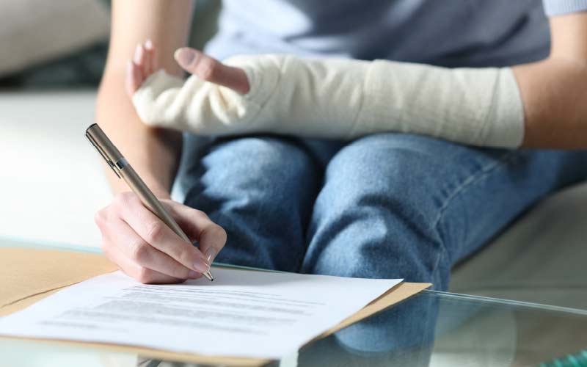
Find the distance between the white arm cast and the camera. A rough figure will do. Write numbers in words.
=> Thirty-six inches.
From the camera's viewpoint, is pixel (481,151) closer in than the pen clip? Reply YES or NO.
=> NO.
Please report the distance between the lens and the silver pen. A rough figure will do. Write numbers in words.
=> Twenty-nine inches.
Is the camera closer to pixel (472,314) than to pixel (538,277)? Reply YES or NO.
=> YES.
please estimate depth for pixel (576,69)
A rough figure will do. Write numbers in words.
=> Thirty-seven inches.
